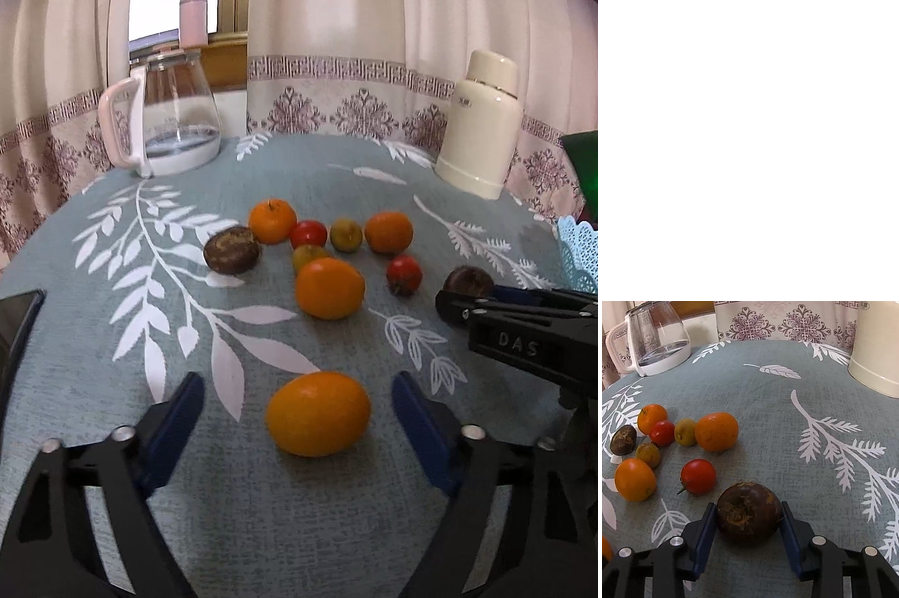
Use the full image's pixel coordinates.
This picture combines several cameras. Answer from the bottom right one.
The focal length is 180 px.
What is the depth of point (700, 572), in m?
0.07
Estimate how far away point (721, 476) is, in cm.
15.0
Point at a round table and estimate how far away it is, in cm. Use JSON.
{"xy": [764, 400], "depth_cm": 20.9}
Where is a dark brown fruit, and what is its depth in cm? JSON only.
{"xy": [749, 512], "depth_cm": 10.0}
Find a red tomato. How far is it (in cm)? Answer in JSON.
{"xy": [698, 476], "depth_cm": 13.0}
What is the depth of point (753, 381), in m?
0.24
